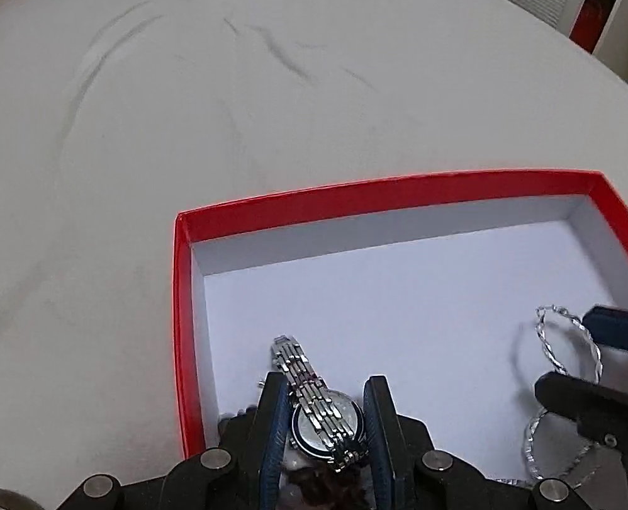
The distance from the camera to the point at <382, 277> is 6.3 in.
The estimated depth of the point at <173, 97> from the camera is 9.5 in.
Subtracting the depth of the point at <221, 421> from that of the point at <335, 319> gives 1.0 in.
